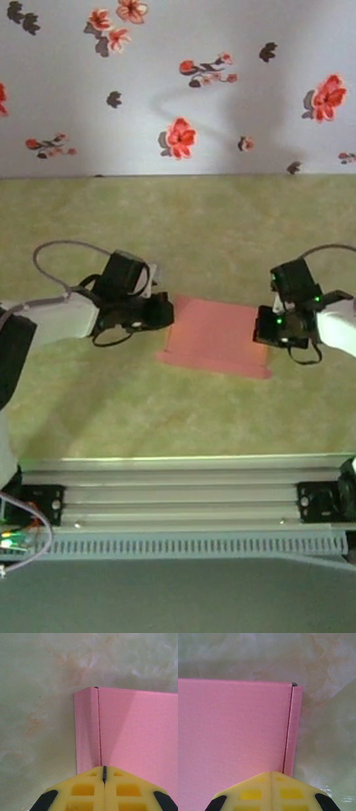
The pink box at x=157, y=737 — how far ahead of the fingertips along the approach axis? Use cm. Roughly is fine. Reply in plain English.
The forward distance from the fingertips along the tool axis to the pink box at x=157, y=737 is 4 cm.
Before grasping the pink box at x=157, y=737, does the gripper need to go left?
nope
